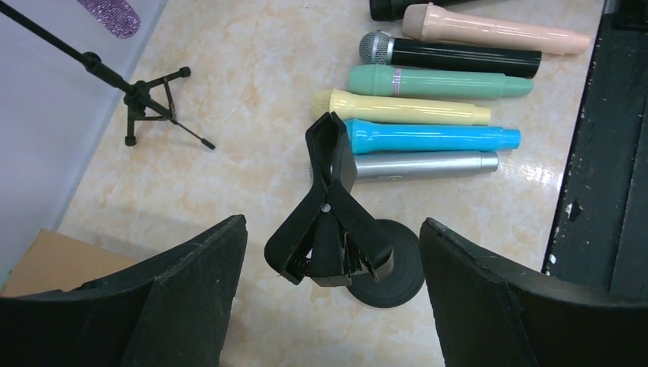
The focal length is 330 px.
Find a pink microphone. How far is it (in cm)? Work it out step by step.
Location: (432, 24)
Endpoints: (403, 17), (582, 52)
Apparent size = sqrt((582 - 403)**2 + (52 - 17)**2) = 182 px
Real size ~ 23.2 cm
Distance = focal length * real size / apparent size = 330 * 23.2 / 182 = 42.1 cm
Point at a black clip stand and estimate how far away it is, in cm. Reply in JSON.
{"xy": [363, 248], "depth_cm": 12.2}
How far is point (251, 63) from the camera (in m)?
0.54
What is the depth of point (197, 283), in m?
0.10
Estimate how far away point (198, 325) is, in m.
0.10
